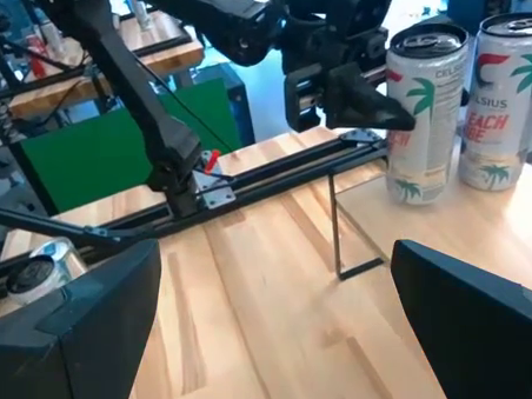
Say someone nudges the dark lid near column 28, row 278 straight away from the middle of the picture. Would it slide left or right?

left

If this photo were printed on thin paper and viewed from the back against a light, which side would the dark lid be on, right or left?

right

